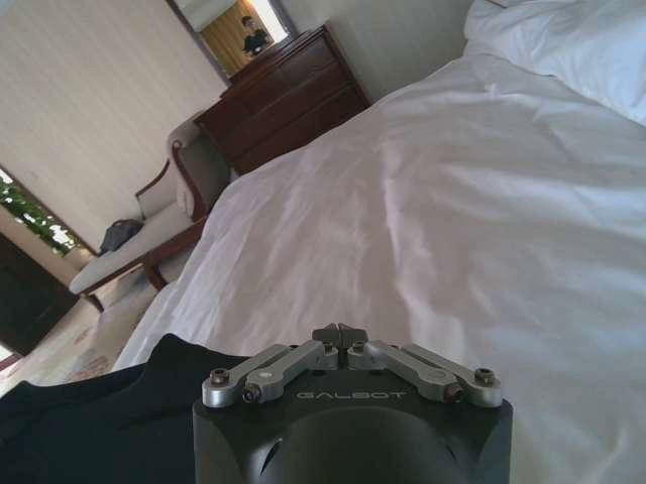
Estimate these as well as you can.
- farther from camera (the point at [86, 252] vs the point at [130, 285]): The point at [86, 252]
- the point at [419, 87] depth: 1.25 meters
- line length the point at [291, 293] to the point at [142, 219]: 3.67 meters
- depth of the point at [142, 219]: 3.93 meters
